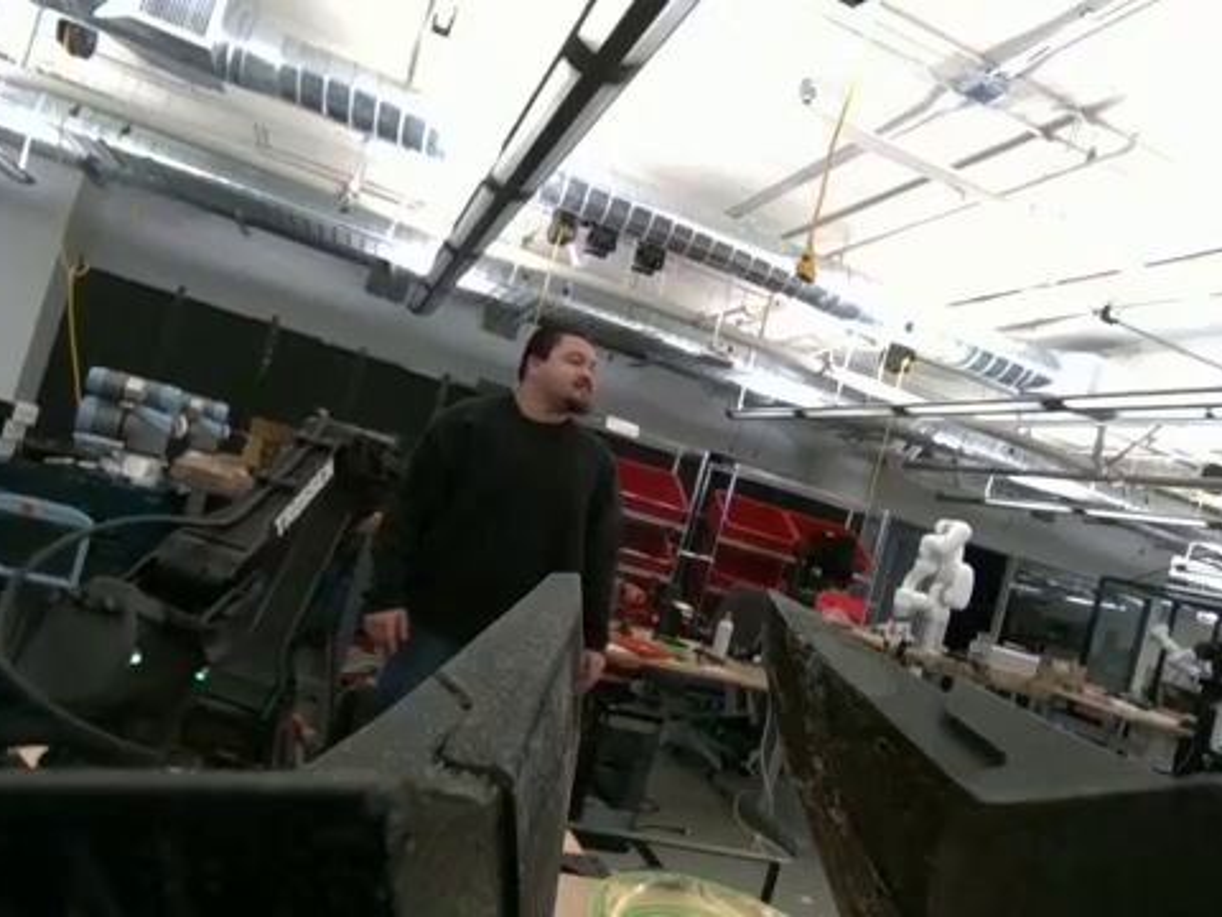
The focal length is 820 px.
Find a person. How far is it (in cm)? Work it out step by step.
Pixel: (505, 513)
Opposite edges: (380, 525), (616, 501)
Span in pixels = sqrt((616 - 380)^2 + (525 - 501)^2) = 237 px
Real span: about 51.9 cm
Depth = focal length * real span / span in pixels = 820 * 51.9 / 237 = 179.6 cm
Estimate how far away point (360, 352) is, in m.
4.522
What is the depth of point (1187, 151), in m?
2.771
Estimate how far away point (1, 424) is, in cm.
228.4
